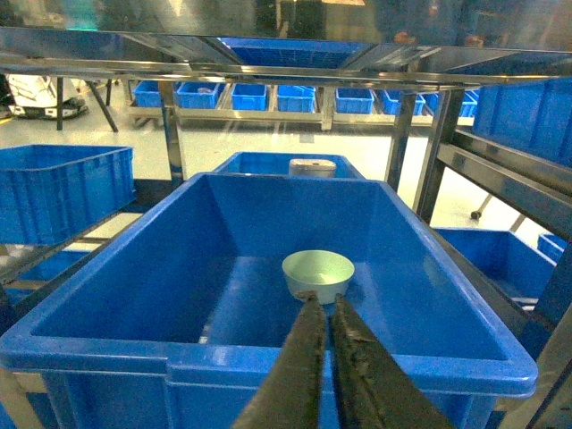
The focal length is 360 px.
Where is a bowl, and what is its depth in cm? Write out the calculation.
Location: (323, 272)
Edges: (282, 267), (347, 283)
Span in the image = √((347 − 282)² + (283 − 267)²) = 67 px
True span ≈ 11.4 cm
Depth = focal length × true span / span in the image = 360 × 11.4 / 67 = 61.3 cm
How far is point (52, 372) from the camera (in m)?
0.228
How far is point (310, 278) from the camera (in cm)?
64.6
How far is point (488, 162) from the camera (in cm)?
77.9
